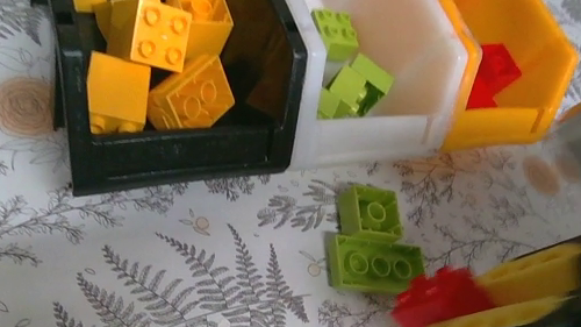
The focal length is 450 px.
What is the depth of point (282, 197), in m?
0.287
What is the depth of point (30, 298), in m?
0.214
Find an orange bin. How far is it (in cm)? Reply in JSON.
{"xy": [503, 11], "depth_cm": 36.5}
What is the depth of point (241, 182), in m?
0.280
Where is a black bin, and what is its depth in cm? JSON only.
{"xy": [250, 142], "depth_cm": 24.1}
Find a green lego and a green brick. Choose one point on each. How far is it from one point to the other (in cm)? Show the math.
Green lego: at (366, 208), depth ≈ 27.9 cm
Green brick: at (335, 28), depth ≈ 33.1 cm
Offset across the image ≈ 13.4 cm
Depth offset = 33.1 - 27.9 = 5.2 cm
Total distance = sqrt(offset across the image^2 + depth offset^2) = sqrt(13.4^2 + 5.2^2) = 14.4 cm
